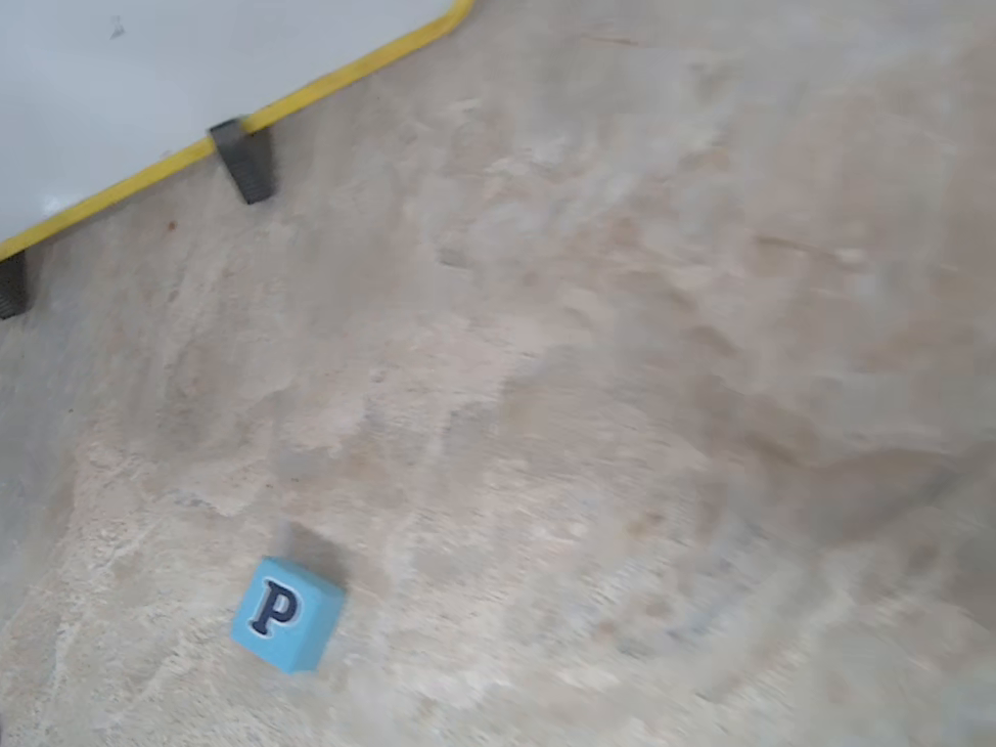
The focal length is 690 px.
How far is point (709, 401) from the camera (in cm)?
23.0
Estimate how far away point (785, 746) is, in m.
0.202
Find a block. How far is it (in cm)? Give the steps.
Pixel: (286, 615)
Endpoints: (244, 596), (329, 636)
Apparent span = sqrt((329 - 244)^2 + (636 - 596)^2) = 94 px
Actual span: about 3.3 cm
Distance = focal length * actual span / apparent span = 690 * 3.3 / 94 = 24.2 cm
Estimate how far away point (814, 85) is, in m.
0.243
